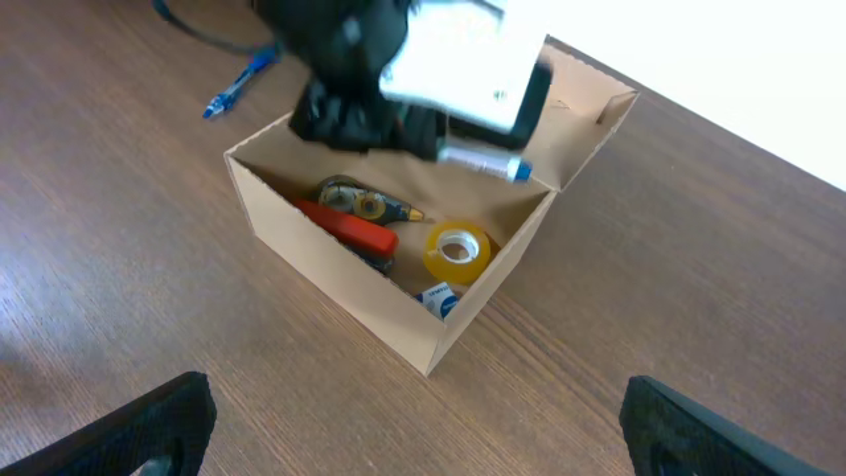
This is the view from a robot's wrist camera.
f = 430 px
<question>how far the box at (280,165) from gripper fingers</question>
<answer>28.5 centimeters</answer>
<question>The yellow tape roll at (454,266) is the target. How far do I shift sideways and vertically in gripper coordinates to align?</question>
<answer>2.7 centimeters to the right, then 10.0 centimeters down</answer>
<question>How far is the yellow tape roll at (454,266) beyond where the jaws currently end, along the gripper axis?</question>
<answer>24.4 centimeters</answer>
